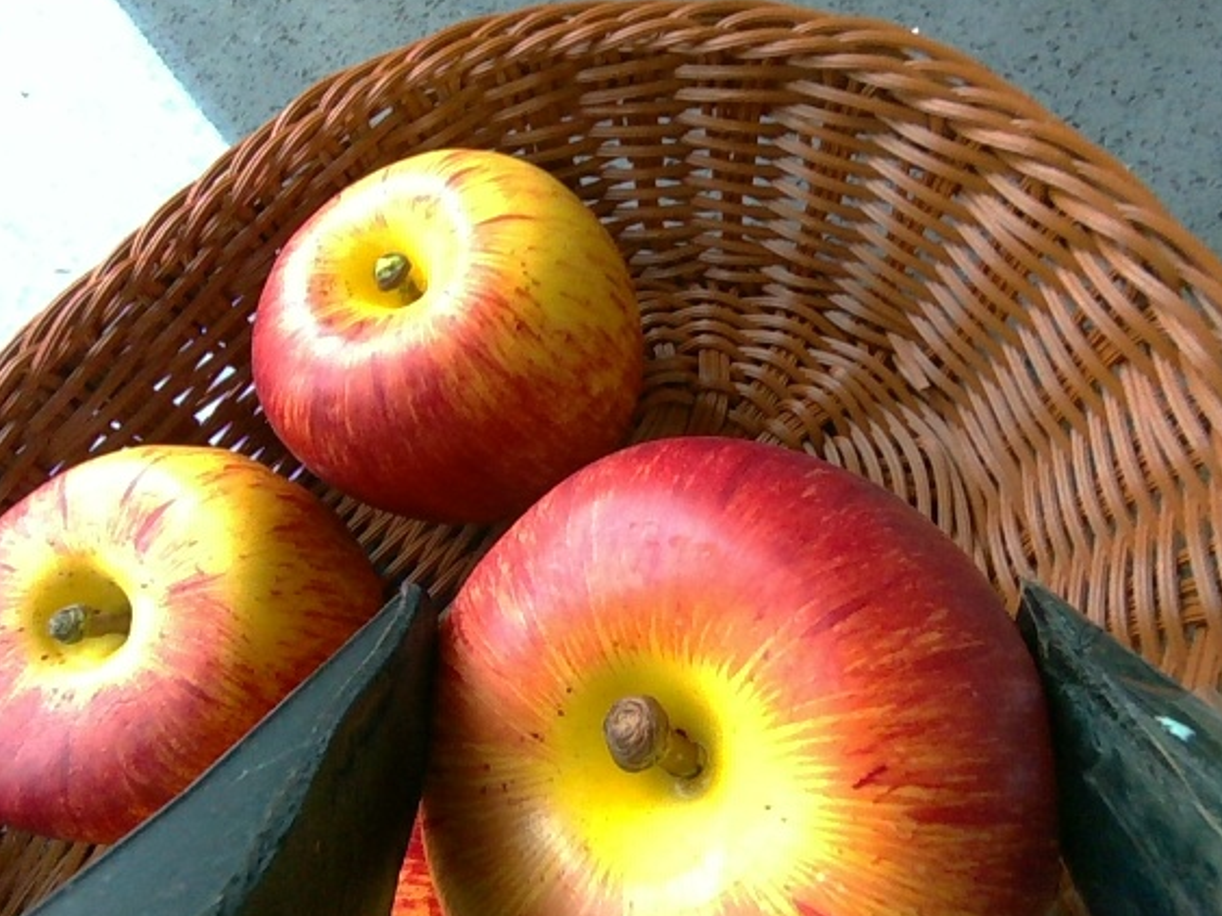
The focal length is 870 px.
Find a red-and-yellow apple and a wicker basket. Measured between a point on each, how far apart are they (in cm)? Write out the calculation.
Red-and-yellow apple: pixel (739, 702), depth: about 8.1 cm
Wicker basket: pixel (966, 294), depth: about 19.1 cm
Offset across the image: about 8.4 cm
Depth offset = 19.1 - 8.1 = 11.0 cm
Distance = sqrt(offset across the image^2 + depth offset^2) = sqrt(8.4^2 + 11.0^2) = 13.8 cm
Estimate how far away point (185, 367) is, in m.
0.19
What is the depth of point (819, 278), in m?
0.22
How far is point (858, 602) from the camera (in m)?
0.08
